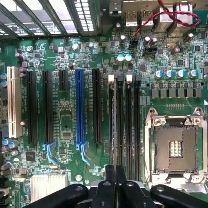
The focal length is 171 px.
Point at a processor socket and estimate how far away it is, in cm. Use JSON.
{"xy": [175, 148], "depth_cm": 21.0}
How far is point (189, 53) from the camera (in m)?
0.21
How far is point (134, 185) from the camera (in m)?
0.10
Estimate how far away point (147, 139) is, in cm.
21.1
